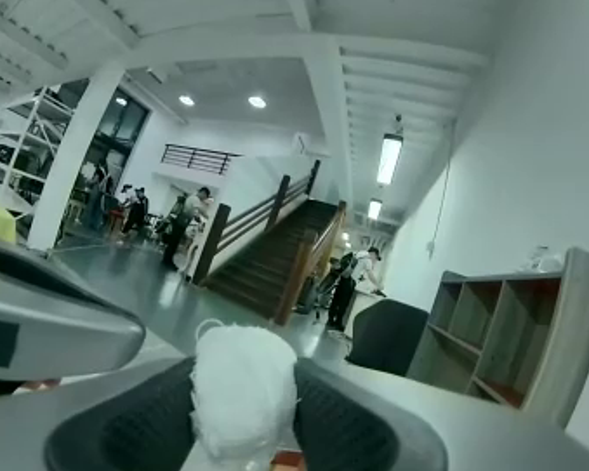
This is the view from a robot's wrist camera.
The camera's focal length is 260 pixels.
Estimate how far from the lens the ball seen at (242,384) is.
0.08 meters

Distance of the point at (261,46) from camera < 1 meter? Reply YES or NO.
NO

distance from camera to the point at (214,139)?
5.51 meters

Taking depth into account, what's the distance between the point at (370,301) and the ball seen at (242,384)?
4.10 meters

